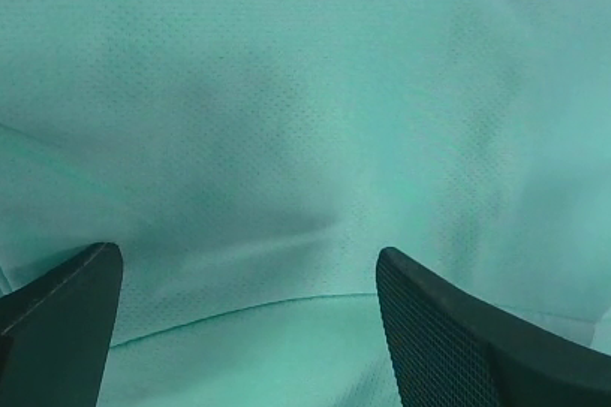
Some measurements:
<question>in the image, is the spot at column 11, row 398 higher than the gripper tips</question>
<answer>no</answer>
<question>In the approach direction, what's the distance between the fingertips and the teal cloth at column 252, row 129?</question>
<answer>0.022 m</answer>
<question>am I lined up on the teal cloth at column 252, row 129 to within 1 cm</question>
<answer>no</answer>
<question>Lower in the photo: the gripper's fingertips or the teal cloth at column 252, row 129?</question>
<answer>the gripper's fingertips</answer>
